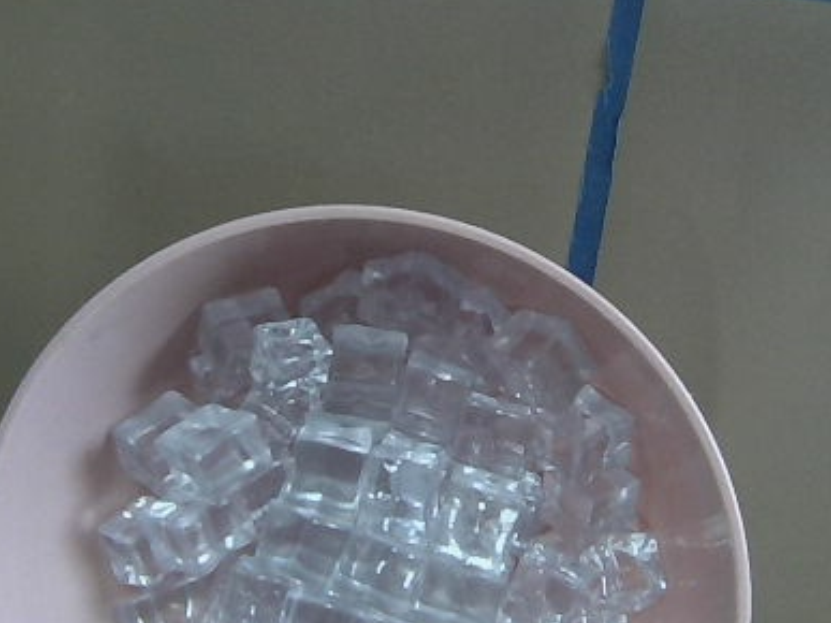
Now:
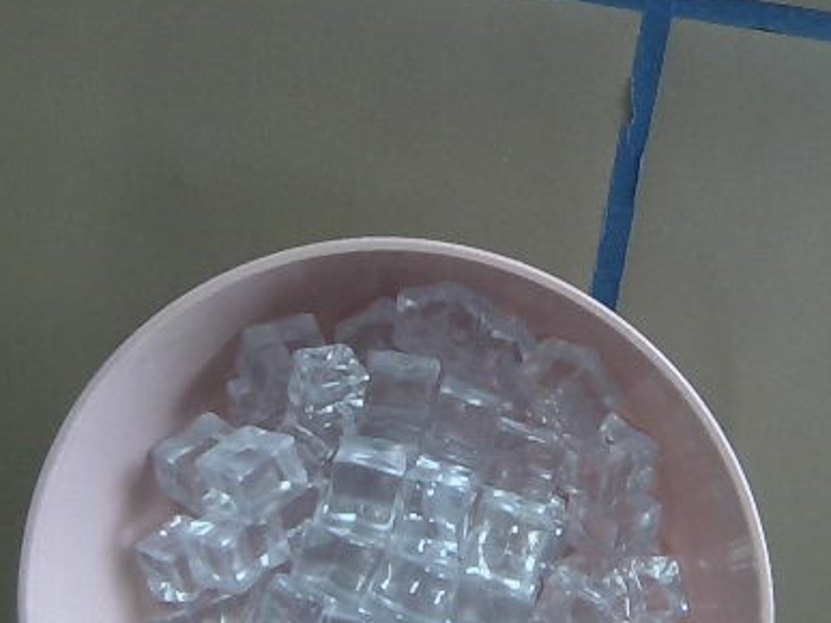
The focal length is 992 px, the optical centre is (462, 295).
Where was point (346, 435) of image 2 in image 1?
[311, 412]
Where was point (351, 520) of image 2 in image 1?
[316, 500]
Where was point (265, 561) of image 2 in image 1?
[229, 543]
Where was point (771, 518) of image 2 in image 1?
[756, 494]
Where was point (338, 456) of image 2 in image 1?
[301, 434]
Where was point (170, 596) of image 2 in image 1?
[134, 579]
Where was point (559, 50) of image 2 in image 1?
[532, 12]
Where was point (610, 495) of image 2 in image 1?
[586, 471]
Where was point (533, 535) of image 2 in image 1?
[505, 514]
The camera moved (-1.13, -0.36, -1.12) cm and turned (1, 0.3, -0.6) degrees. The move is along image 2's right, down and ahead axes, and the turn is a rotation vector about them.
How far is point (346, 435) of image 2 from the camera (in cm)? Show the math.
In image 1: (311, 412)
Lens distortion: small
With the camera's turn undone = (311, 412) rotated by (-1, -0.3, 0.6) degrees = (304, 428)
Disparity in x = 304 - 346 = -42 px
Pixels from centre = 304 - 462 = -158 px
Depth = (focal length * move right - pixels from centre * move ahead) / disparity = (992 * (-1.13) - (-158) * (-1.12)) / (-42) = (-1120.96 - 176.96) / (-42) = -1297.92 / (-42) = 30.9 cm
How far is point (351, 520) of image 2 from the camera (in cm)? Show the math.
In image 1: (316, 500)
Lens distortion: small
With the camera's turn undone = (316, 500) rotated by (-1, -0.3, 0.6) degrees = (308, 517)
Disparity in x = 308 - 351 = -43 px
Pixels from centre = 308 - 462 = -154 px
Depth = (focal length * move right - pixels from centre * move ahead) / disparity = (992 * (-1.13) - (-154) * (-1.12)) / (-43) = (-1120.96 - 172.48) / (-43) = -1293.44 / (-43) = 30.1 cm
